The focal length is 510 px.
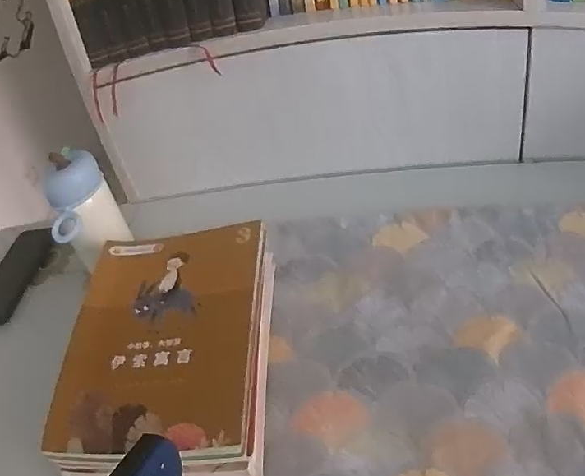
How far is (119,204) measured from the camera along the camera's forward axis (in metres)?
0.650

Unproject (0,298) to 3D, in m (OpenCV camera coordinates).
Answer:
(-0.368, 0.063, 0.554)

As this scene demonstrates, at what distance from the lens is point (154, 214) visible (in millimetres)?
611

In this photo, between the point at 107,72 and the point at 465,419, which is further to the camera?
the point at 107,72

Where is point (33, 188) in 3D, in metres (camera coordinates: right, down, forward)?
(-1.109, -0.230, 1.951)

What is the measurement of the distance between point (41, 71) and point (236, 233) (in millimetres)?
1991

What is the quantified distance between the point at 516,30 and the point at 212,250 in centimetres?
36.3

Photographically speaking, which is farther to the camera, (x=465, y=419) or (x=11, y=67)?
(x=11, y=67)

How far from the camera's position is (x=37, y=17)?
188.5 cm

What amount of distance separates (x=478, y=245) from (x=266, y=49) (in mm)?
288

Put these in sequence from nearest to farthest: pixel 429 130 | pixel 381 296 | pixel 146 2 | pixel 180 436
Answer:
1. pixel 180 436
2. pixel 381 296
3. pixel 146 2
4. pixel 429 130

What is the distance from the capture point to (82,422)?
0.329m

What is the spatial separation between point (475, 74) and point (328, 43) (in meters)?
0.155

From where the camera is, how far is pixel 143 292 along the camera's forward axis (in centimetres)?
41.9

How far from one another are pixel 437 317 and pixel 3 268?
54.9 cm

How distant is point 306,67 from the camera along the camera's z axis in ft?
1.650

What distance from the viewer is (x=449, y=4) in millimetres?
465

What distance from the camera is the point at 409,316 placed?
40.4 centimetres

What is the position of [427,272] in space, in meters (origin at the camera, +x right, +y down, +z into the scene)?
(0.119, 0.030, 0.437)

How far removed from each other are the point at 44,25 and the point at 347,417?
225.9cm

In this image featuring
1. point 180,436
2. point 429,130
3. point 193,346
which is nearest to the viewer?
point 180,436

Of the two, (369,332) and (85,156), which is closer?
(369,332)

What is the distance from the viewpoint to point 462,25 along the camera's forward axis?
0.454 metres
